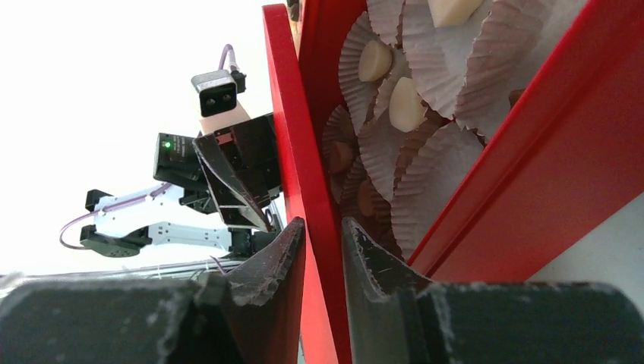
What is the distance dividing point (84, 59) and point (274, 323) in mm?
1064

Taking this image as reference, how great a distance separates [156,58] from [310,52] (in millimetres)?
824

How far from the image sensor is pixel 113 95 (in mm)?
906

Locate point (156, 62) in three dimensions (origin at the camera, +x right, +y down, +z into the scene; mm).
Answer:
(-470, -336, 907)

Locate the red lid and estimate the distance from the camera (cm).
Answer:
(292, 128), 14.9 cm

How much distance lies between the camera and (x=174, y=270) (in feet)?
3.55

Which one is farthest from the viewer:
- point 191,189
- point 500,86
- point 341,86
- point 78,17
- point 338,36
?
point 78,17

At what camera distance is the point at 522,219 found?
0.315 feet

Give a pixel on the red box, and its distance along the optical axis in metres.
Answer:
(517,144), 0.071 metres

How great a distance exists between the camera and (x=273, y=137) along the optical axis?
1.256 ft

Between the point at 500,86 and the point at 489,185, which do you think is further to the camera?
the point at 500,86

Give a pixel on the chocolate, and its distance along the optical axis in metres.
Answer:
[406,105], 0.187 metres

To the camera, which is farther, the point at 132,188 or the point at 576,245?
the point at 132,188

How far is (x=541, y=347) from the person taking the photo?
3.0 centimetres

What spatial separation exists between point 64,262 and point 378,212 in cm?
121.5

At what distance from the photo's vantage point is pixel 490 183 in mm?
81

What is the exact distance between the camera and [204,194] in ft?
1.54

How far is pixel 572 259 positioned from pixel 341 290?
8.4 cm

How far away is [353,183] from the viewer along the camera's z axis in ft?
0.88

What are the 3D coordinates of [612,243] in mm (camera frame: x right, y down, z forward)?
(91, 19, 103)
